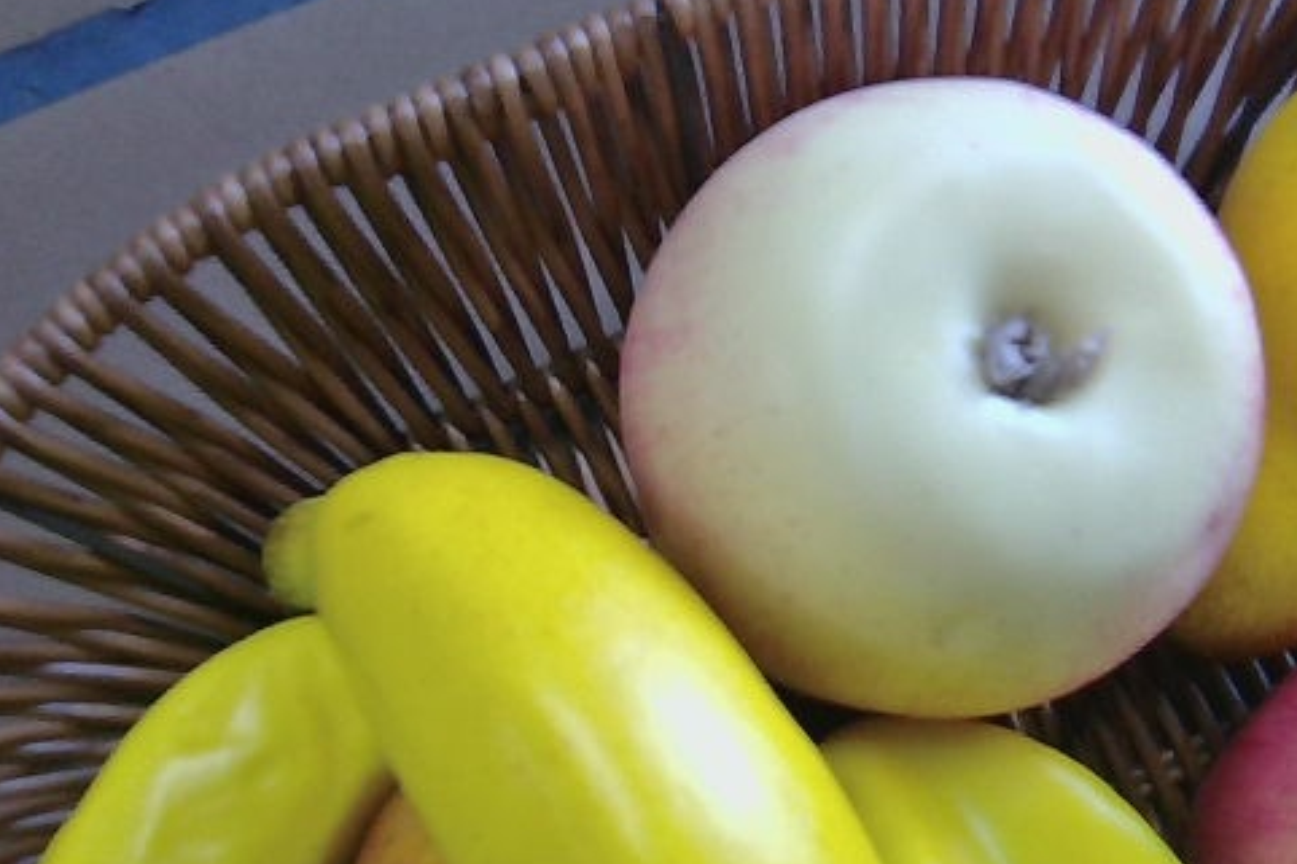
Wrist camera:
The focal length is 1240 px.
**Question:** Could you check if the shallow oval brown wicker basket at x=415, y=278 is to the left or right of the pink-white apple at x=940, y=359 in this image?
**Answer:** left

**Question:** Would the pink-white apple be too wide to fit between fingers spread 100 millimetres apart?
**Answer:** Nope.

